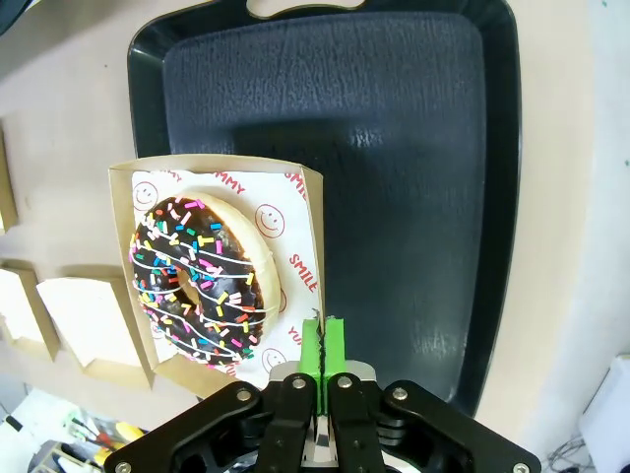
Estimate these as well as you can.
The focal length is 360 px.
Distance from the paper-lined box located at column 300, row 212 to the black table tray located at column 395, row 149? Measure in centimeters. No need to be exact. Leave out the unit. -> 13
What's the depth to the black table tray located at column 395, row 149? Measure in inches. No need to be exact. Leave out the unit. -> 10
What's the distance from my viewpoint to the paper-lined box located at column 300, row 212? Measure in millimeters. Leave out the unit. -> 150
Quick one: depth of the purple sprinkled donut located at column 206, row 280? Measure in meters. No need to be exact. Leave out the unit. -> 0.16
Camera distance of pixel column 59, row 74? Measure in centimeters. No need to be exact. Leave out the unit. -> 27
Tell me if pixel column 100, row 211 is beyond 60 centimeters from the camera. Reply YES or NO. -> NO
